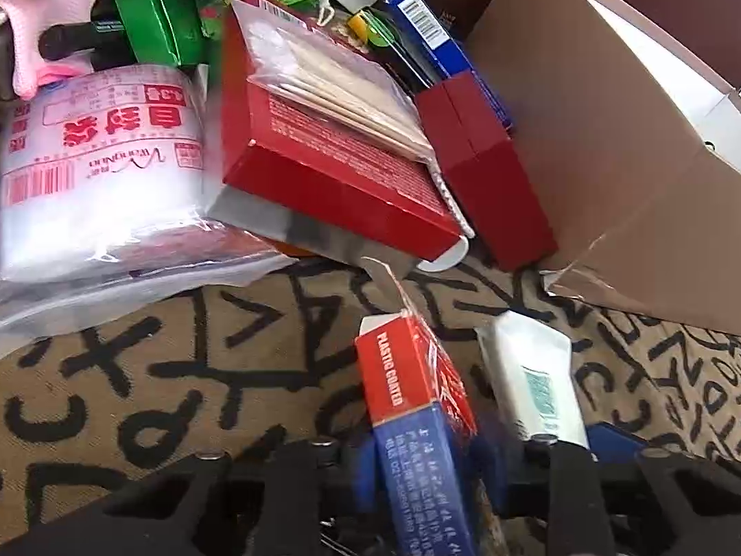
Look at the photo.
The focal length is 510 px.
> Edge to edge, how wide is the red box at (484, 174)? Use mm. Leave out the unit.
32
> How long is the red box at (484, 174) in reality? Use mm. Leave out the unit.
103
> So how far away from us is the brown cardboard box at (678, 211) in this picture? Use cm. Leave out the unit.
22.1
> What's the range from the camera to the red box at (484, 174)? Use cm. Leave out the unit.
21.4
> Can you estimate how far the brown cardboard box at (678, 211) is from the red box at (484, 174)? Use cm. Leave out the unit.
9.6
